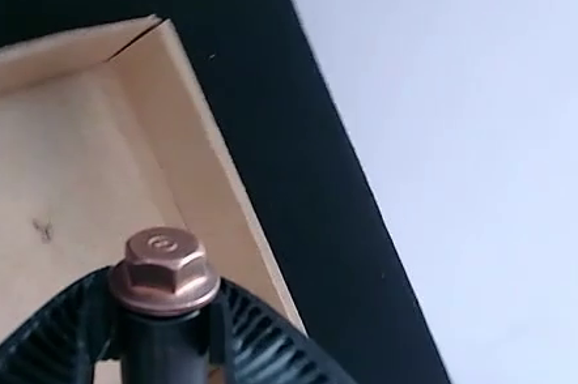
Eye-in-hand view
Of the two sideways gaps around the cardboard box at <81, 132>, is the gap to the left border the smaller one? yes
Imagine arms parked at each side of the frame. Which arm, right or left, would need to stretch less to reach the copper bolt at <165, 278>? left
